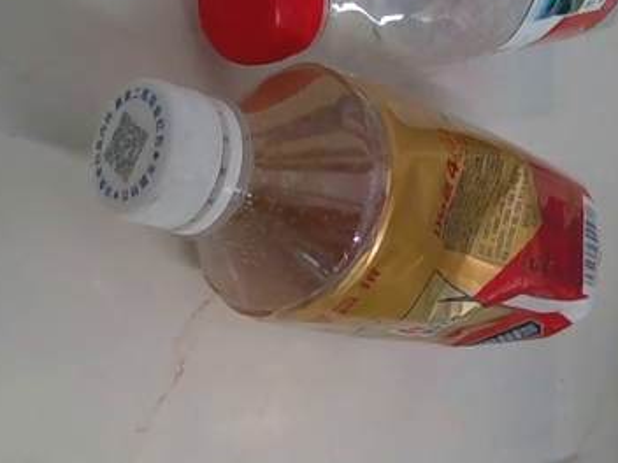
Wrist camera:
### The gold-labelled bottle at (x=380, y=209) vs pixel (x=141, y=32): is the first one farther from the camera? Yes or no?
No.

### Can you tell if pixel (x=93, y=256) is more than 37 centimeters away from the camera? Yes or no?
No.

